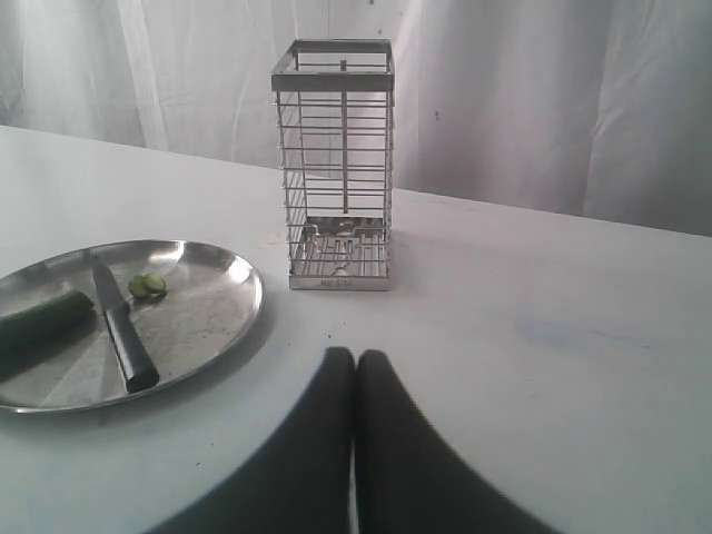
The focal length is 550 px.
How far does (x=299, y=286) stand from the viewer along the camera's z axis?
54.1 centimetres

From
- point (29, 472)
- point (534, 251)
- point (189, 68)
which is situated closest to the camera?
point (29, 472)

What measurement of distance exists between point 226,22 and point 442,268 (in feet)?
2.108

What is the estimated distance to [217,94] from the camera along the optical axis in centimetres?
103.7

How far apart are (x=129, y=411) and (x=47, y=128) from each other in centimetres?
114.8

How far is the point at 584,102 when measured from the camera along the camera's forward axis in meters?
0.696

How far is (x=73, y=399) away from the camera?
1.300 feet

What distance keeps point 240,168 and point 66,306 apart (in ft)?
1.532

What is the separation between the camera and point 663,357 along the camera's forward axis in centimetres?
42.3

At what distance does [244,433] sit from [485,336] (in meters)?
0.209

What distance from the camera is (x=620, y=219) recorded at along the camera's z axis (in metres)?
0.735

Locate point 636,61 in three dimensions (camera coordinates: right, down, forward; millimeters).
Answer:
(331, -212, 648)

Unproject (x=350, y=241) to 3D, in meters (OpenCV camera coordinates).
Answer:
(-0.004, -0.001, 0.627)

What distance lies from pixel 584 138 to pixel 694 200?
0.151 m

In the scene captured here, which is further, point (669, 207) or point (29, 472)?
point (669, 207)

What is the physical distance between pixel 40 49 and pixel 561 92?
1.094 metres

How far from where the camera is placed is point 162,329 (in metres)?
0.470

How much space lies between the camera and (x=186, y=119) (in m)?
1.102

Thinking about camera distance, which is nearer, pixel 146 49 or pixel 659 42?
pixel 659 42

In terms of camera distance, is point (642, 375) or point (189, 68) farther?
point (189, 68)

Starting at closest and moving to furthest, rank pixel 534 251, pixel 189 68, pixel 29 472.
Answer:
pixel 29 472, pixel 534 251, pixel 189 68

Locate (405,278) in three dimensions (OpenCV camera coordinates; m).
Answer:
(0.052, 0.036, 0.556)

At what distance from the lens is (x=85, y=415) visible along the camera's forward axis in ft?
1.292
